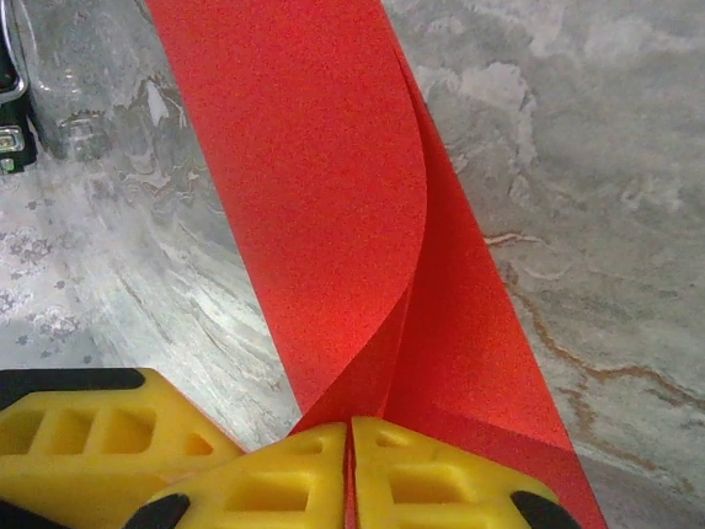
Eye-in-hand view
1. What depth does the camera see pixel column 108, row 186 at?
31.1 cm
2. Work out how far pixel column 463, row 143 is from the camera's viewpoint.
8.7 cm
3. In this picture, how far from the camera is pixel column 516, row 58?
7.5 cm
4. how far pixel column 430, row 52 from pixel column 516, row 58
1.8 cm
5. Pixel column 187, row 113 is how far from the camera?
17.7 cm
